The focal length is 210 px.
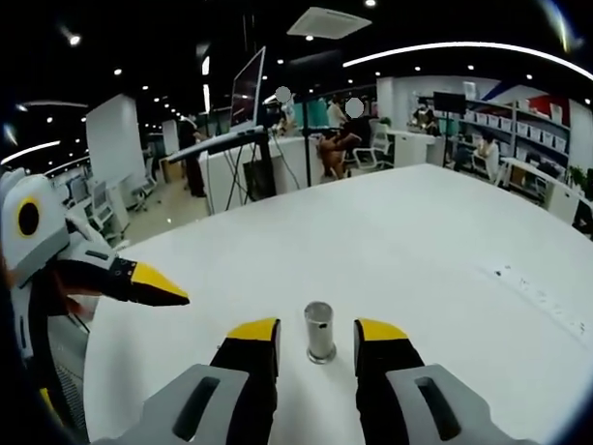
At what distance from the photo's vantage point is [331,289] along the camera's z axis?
22.4 cm

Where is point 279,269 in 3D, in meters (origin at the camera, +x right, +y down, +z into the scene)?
(-0.023, 0.062, 0.267)

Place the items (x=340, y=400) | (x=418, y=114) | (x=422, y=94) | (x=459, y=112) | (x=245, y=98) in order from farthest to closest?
1. (x=422, y=94)
2. (x=418, y=114)
3. (x=459, y=112)
4. (x=245, y=98)
5. (x=340, y=400)

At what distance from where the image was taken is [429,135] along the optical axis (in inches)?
111.44

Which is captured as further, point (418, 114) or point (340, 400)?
point (418, 114)

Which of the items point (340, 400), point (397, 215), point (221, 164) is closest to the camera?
point (340, 400)

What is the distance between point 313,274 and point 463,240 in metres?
0.265

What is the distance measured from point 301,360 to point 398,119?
6221 mm

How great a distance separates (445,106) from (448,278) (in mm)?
3947

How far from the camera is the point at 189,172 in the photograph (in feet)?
9.872

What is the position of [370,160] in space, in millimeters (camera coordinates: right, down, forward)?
(873, -747, 2241)

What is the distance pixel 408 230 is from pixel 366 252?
10.5 centimetres

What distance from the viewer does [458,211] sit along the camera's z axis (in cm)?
35.5

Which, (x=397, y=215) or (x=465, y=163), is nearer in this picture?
(x=397, y=215)

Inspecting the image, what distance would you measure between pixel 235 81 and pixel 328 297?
2.730 feet

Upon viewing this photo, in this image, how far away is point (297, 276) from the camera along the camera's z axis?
0.251 meters

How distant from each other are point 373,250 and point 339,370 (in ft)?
0.603

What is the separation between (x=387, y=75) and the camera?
430.1 centimetres

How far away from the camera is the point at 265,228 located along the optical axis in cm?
37.0

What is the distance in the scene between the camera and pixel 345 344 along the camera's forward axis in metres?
0.158

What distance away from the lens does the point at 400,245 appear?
281 mm

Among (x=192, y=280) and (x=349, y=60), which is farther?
(x=349, y=60)

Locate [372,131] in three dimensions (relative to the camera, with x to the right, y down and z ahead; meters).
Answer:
(0.939, -1.154, 2.261)
